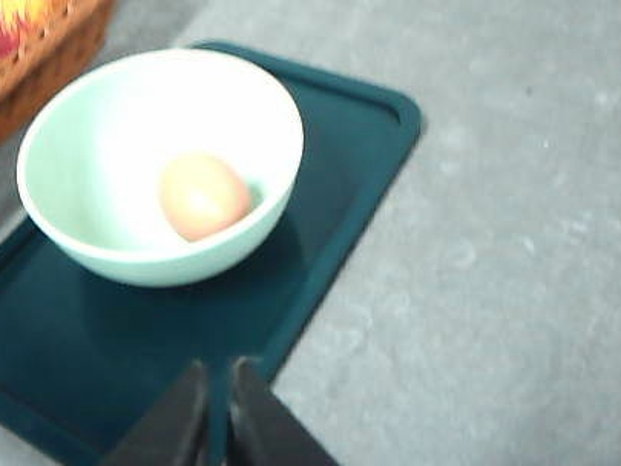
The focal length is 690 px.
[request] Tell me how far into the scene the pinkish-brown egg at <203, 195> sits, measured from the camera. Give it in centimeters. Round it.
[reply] Around 34cm.
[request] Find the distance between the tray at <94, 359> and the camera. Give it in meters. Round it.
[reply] Around 0.32m.
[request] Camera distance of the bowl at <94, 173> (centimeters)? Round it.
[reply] Around 36cm.
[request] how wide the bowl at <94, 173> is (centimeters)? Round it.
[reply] Around 13cm.
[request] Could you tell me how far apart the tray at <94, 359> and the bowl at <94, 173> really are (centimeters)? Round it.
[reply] Around 10cm.
